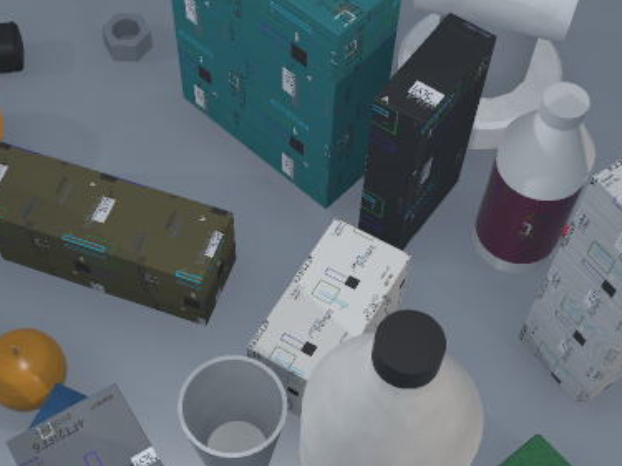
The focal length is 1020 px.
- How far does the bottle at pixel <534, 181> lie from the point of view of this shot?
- 70.8 cm
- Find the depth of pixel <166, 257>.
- 72.8 cm
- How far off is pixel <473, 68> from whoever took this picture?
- 70.1 cm
